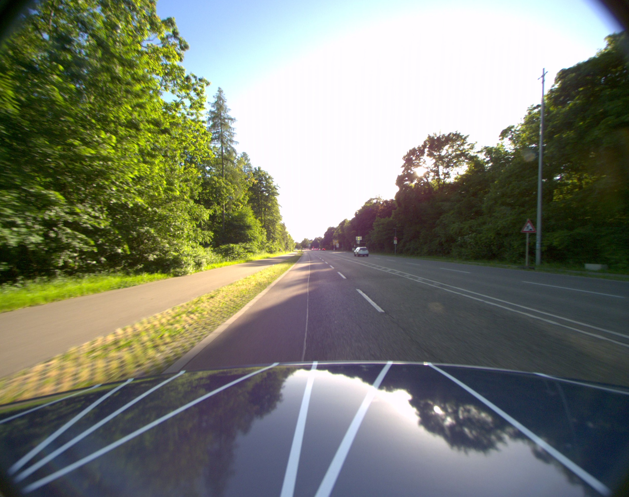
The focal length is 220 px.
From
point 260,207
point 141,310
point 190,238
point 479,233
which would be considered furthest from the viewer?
point 260,207

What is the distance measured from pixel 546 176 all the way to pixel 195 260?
96.7ft

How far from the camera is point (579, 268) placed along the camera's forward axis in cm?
1375

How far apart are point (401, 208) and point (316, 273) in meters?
26.0

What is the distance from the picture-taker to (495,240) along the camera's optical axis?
66.1 feet

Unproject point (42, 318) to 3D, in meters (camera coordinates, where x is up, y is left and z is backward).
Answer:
(-1.68, 6.84, -5.53)

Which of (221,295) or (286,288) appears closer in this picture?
(221,295)

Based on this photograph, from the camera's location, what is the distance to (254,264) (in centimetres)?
2290

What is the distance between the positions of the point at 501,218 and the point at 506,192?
385 cm

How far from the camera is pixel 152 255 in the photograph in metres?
13.3

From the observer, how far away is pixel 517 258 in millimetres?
17521

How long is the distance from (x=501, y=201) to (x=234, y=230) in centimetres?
3228

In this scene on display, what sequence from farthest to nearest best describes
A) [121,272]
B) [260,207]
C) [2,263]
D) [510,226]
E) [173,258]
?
[260,207]
[510,226]
[173,258]
[121,272]
[2,263]

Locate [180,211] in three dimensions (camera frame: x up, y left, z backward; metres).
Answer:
(2.77, 9.54, -15.56)

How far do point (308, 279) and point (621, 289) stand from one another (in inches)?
467

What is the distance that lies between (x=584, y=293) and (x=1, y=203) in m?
16.8

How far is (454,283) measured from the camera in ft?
31.5

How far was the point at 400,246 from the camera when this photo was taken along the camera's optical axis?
42.8 meters

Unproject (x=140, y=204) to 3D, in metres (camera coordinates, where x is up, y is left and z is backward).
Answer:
(1.86, 6.99, -8.84)

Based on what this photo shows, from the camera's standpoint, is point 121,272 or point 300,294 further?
point 121,272

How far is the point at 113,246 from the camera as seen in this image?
1087 centimetres

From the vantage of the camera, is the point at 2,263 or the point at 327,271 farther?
the point at 327,271

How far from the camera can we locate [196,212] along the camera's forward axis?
15044 millimetres
